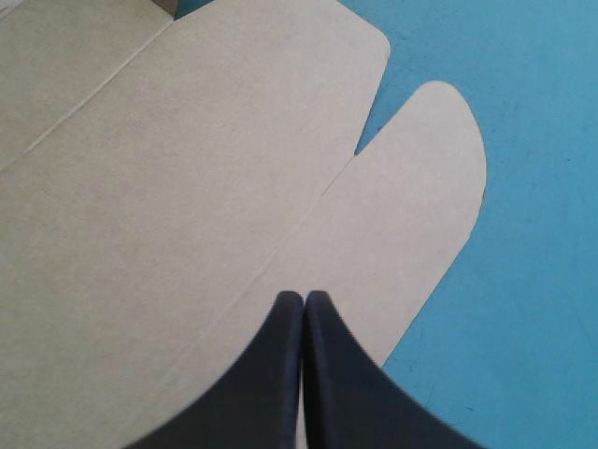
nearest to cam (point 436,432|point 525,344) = Point 436,432
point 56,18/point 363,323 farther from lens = Point 56,18
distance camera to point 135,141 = 34.3 cm
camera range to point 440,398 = 29.8 cm
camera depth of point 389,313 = 31.5 cm
